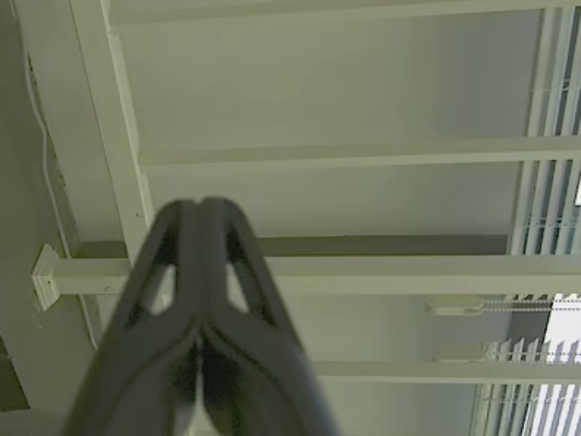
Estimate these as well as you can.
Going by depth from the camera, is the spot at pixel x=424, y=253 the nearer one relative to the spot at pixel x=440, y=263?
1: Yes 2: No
2: No
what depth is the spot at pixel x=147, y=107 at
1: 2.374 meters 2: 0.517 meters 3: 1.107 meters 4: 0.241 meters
3: 1.107 meters
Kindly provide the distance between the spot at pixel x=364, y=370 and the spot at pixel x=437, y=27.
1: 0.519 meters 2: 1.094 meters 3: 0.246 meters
1: 0.519 meters
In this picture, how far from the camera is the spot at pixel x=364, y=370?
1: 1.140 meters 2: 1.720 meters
1: 1.140 meters
